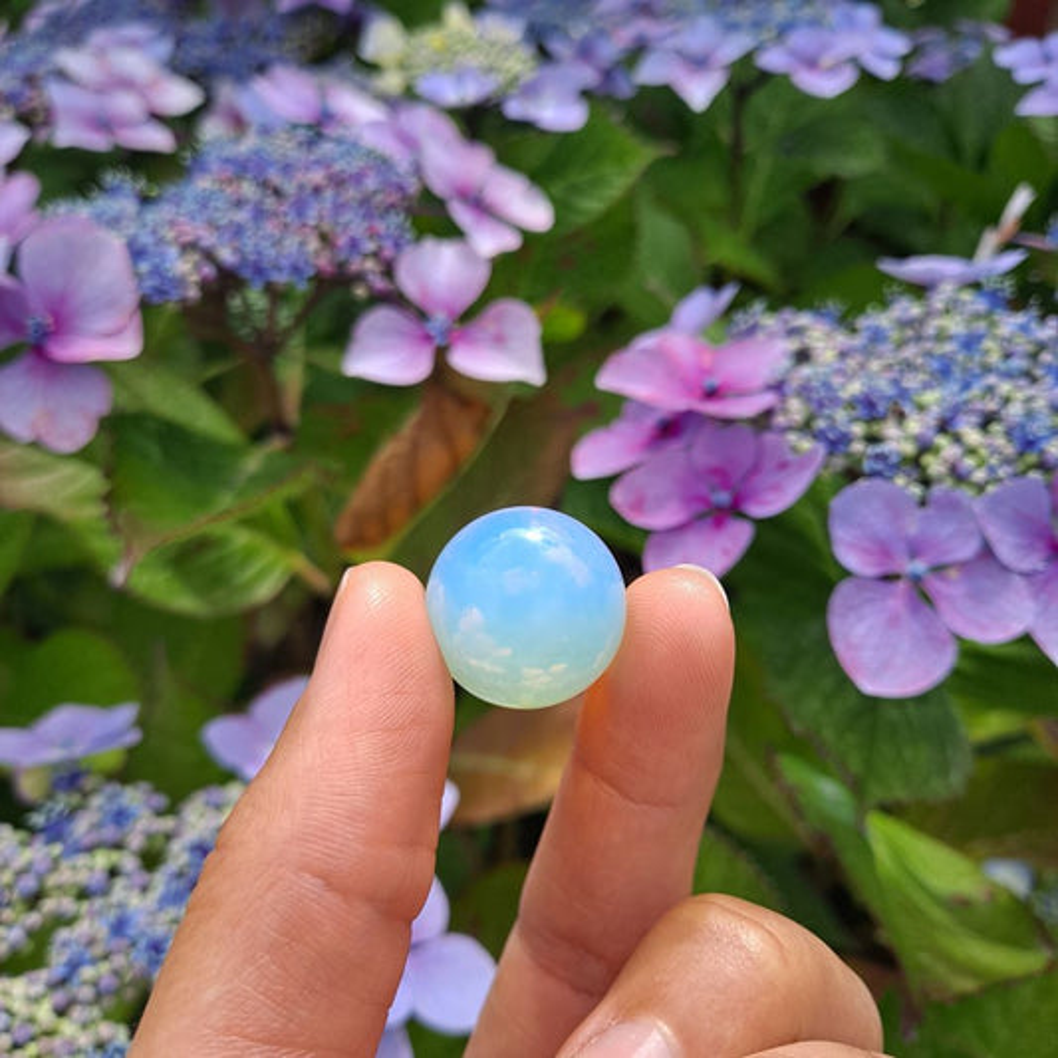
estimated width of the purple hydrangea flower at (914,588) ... 4.1 cm.
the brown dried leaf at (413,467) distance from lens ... 40.3 cm.
